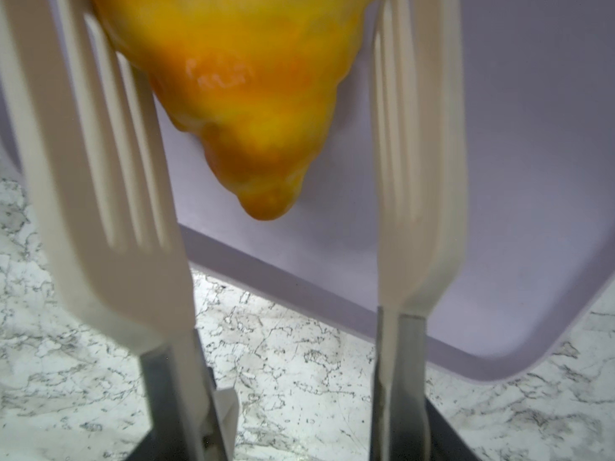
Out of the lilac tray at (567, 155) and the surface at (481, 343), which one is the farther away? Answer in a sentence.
Checking the lilac tray at (567, 155) against the surface at (481, 343), the farther from the camera turns out to be the surface at (481, 343).
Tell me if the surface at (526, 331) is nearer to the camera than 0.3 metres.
yes
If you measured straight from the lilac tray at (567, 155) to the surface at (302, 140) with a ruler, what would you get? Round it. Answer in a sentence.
The distance from the lilac tray at (567, 155) to the surface at (302, 140) is 0.13 metres.
